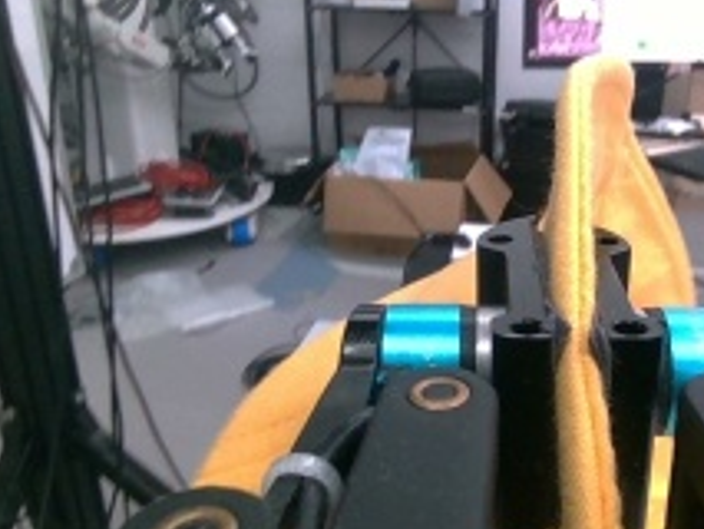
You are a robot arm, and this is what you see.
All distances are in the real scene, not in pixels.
Query: I want to know how far the spot at (166, 249) is from the spot at (315, 38). Tell me briefly.
Result: Just about 1.1 m.
Query: Depth to the spot at (699, 190), please. Tell me briefly.
Result: Depth: 1.2 m.
Query: The spot at (315, 38) and the spot at (163, 21): which is further from the camera? Tell me briefly.
Result: The spot at (315, 38) is more distant.
Query: What's the camera depth reading for the spot at (166, 249)? Tell me briefly.
Result: 2.8 m from the camera.
Query: please estimate depth for the spot at (153, 434)
Tell me briefly.
Result: It's about 1.7 m away.
Query: What distance is there between the spot at (699, 190) and the spot at (513, 54)? Tell me briefly.
Result: Best guess: 1.8 m.
